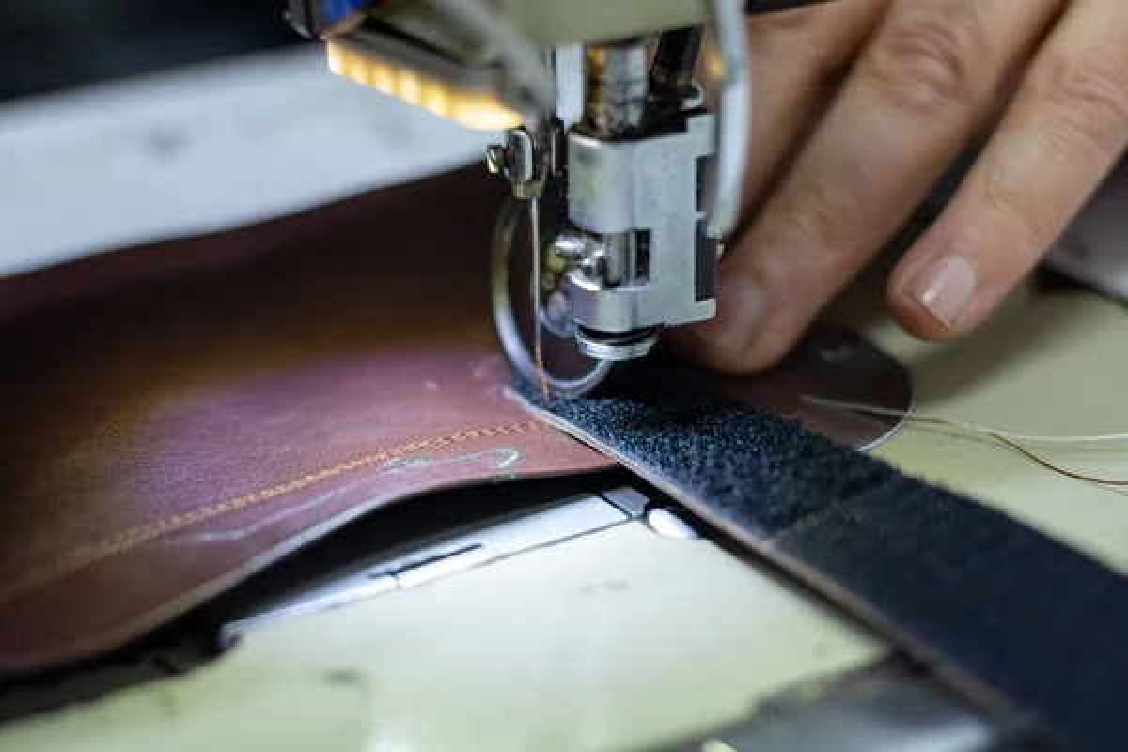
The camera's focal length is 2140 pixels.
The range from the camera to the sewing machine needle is 28.5 cm.
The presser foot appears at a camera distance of 28.7 cm.
